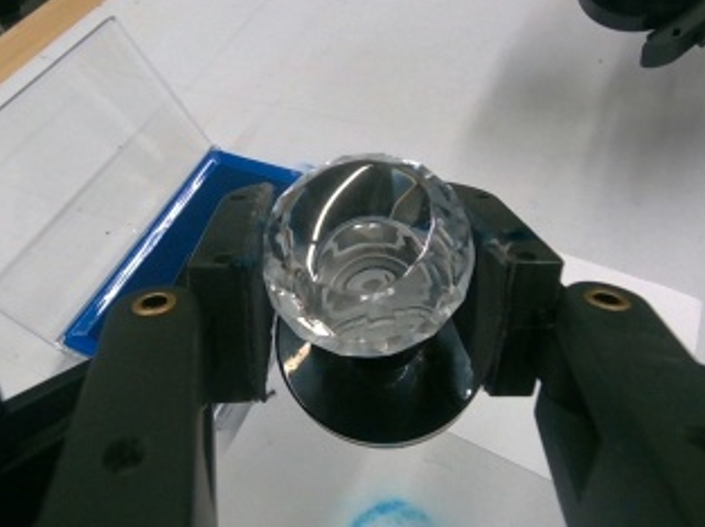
camera range to the faceted crystal knob at pixel (368, 246):
9.4 centimeters
estimated width of the faceted crystal knob at pixel (368, 246):
3.9 centimeters
